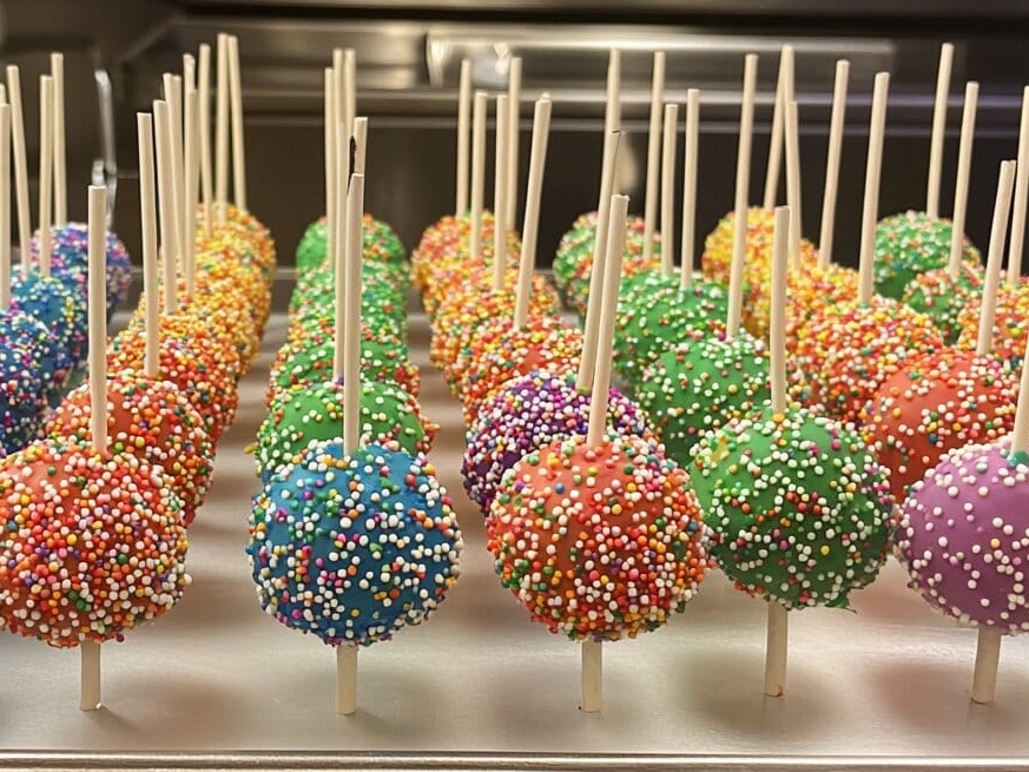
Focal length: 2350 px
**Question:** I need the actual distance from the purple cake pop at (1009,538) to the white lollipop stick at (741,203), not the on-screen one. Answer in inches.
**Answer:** ~5.5 inches.

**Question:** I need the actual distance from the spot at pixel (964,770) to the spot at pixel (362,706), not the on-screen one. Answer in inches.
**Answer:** ~4.4 inches.

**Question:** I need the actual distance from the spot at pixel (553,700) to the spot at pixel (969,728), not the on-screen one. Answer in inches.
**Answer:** ~3.0 inches.

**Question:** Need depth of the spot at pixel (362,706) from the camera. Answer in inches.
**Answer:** ~17.5 inches.

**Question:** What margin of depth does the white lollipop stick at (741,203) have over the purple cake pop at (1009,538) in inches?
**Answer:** ~4.6 inches.

